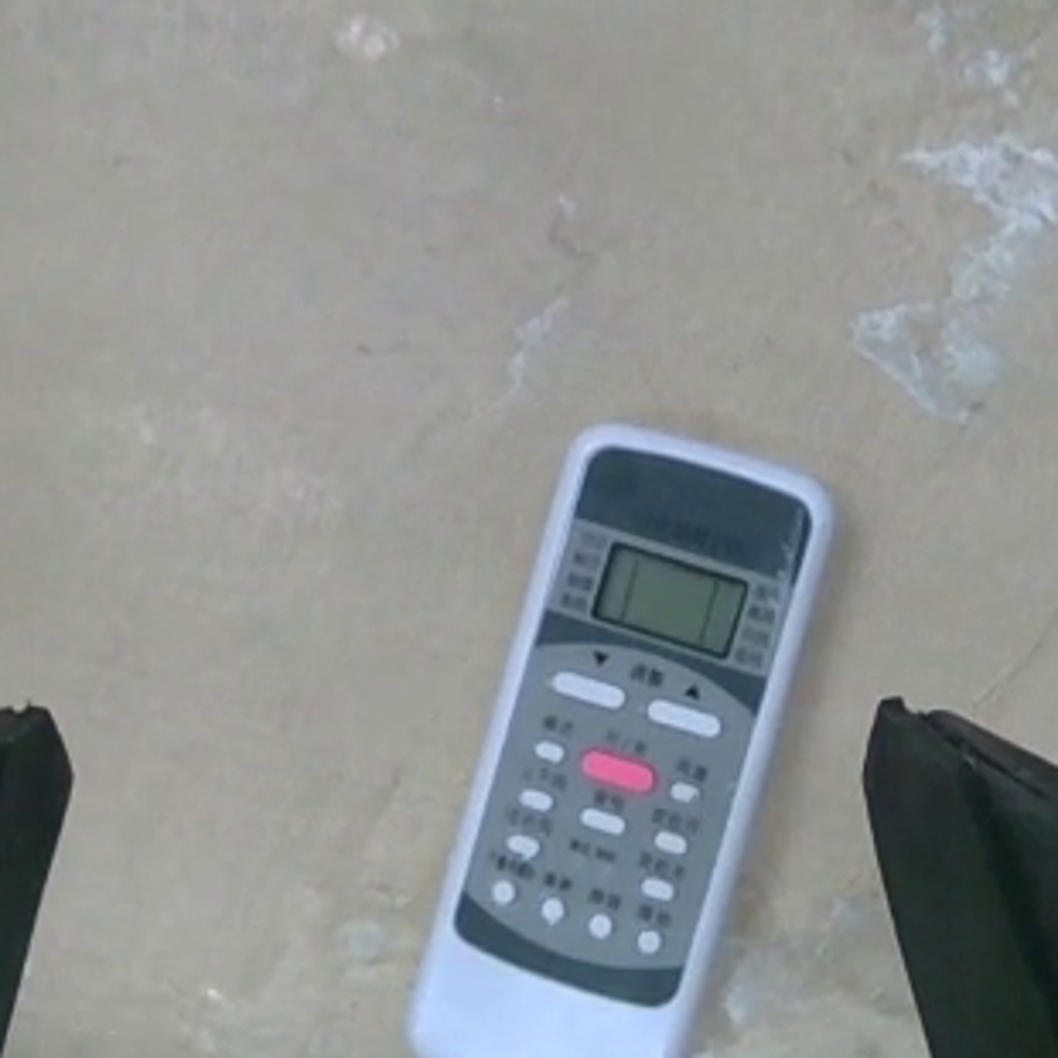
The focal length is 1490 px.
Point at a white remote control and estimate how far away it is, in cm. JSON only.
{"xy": [670, 602], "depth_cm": 28.7}
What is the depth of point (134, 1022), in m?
0.31
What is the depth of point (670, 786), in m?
0.28
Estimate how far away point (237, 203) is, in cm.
32.6
